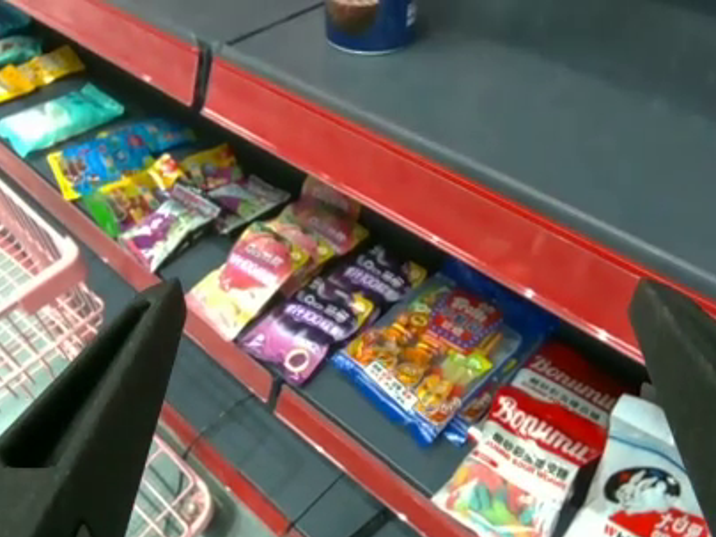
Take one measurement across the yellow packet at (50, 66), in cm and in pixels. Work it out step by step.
Physical size ≈ 11.0 cm
Endpoints: (27, 76), (76, 56)
Size in pixels = √((76 − 27)² + (76 − 56)²) = 53 px
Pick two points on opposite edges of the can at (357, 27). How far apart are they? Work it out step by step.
Physical size ≈ 5.9 cm
Endpoints: (326, 27), (413, 27)
Size in pixels = 413 − 326 = 87 px
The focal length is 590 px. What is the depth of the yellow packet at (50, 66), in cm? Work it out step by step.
Depth = focal length × physical size / size in pixels = 590 × 11.0 / 53 = 122.5 cm
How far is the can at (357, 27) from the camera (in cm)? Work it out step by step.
Depth = focal length × physical size / size in pixels = 590 × 5.9 / 87 = 40.0 cm
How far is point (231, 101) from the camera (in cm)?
40.5
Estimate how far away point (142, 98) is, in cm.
116.3
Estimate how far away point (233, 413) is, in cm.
117.4
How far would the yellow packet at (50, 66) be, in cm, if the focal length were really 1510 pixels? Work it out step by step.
Depth = focal length × physical size / size in pixels = 1510 × 11.0 / 53 = 313.4 cm
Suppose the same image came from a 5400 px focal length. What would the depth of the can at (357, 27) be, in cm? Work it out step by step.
Depth = focal length × physical size / size in pixels = 5400 × 5.9 / 87 = 366.2 cm
